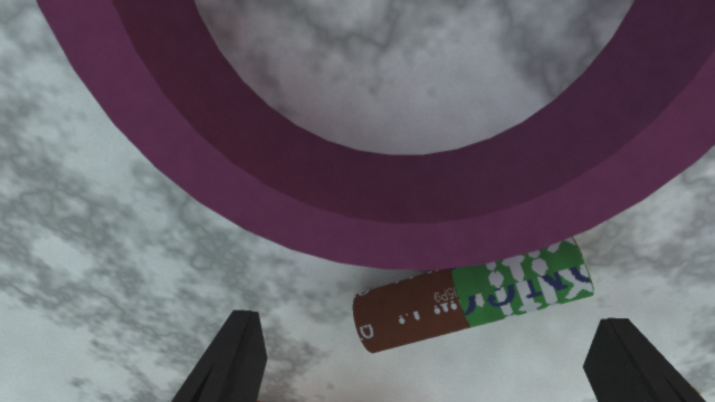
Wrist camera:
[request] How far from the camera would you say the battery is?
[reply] Around 94 mm.
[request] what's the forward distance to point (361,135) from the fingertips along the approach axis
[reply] Looks like 12 mm.
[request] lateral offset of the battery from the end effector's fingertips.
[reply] 8 mm right, approximately.
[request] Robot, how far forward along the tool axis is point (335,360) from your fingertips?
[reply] 12 mm in the pointing direction.
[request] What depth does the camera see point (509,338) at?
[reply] Point (509,338) sits about 119 mm away.
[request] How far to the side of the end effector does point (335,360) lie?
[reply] From here, 22 mm left.
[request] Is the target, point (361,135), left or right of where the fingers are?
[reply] Going by the photo, left.
